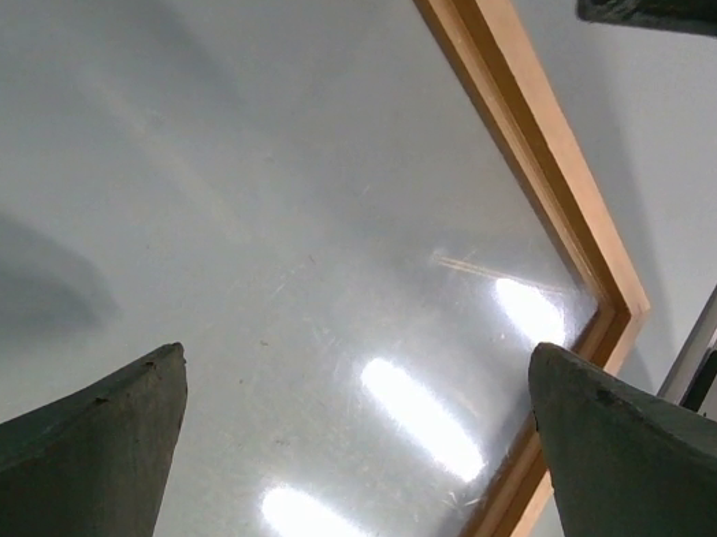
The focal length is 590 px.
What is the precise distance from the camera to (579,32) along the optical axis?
25.7 cm

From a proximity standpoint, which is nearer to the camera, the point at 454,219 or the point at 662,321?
the point at 454,219

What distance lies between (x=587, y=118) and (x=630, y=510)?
22.1 centimetres

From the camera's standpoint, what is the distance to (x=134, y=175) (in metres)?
0.153

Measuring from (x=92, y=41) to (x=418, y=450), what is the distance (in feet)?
0.610

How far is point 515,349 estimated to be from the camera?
0.272 m

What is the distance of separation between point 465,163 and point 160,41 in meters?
0.122

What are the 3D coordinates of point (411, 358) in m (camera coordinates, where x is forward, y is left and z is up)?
(0.230, -0.021, -0.035)

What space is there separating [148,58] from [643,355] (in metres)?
0.325

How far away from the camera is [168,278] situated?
0.164m

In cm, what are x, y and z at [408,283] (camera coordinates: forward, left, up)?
(22.2, -1.9, -0.6)

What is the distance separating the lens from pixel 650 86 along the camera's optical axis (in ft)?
0.995

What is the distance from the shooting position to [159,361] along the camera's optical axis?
0.129 m

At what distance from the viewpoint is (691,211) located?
361mm

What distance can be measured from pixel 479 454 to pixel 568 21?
7.69 inches

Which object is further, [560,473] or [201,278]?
[201,278]

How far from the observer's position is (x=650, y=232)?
333 mm

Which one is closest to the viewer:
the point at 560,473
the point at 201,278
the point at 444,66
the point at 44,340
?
the point at 560,473

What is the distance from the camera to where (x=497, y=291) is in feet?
0.838

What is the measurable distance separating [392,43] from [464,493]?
0.644ft

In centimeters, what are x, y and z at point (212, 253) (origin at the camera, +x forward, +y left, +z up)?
(17.1, 4.2, 0.4)

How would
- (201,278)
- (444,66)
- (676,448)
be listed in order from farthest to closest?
(444,66), (201,278), (676,448)
